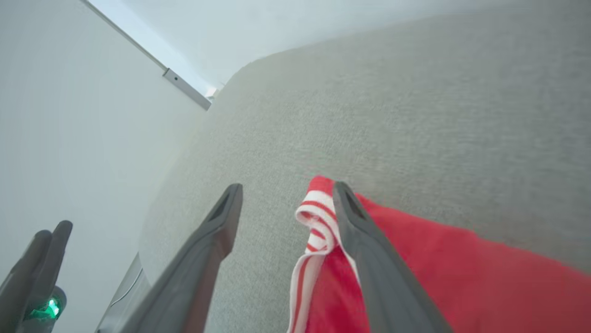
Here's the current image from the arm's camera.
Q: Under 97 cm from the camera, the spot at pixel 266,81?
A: Yep.
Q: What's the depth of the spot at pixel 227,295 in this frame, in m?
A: 0.234 m.
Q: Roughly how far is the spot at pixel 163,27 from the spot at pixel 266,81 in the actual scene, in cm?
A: 67.2 cm.
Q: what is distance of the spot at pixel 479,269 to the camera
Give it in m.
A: 0.111 m.
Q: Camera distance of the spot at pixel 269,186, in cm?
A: 25.4 cm.
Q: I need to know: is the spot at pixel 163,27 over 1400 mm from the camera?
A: Nope.
